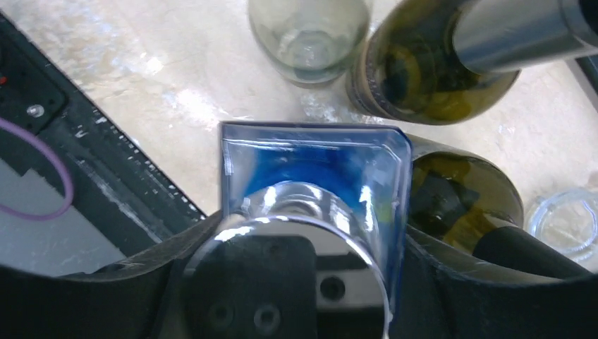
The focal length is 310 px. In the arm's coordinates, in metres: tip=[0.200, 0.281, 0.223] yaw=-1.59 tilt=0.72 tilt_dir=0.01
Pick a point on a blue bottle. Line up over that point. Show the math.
Blue bottle: at (309, 159)
Where the gripper would land: (300, 228)
Gap right in the picture ~ 0.004 m
Gap up in the picture ~ 0.035 m
Picture right, in the arm's axes = (cos(yaw), sin(yaw)) = (cos(-1.59), sin(-1.59)) = (-0.019, -1.000)
Picture up, in the arm's axes = (-sin(yaw), cos(yaw)) = (1.000, -0.019)
Move = gap right * picture right + gap up * picture up = 0.004 * (-0.019, -1.000) + 0.035 * (1.000, -0.019) = (0.035, -0.005) m
Goal = tip + move = (0.200, 0.281) + (0.035, -0.005) = (0.235, 0.276) m
Length of the move = sqrt(0.035**2 + (-0.005)**2) = 0.035 m
Lined up before moving (within 0.02 m)? 0.035 >= 0.02, so no
